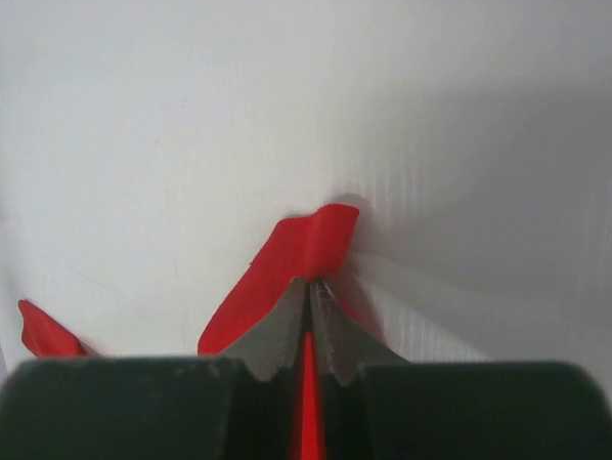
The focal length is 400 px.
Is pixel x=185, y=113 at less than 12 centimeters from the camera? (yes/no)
No
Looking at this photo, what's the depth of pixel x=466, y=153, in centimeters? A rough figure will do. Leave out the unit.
12
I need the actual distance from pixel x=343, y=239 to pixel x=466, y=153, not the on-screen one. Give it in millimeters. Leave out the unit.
53
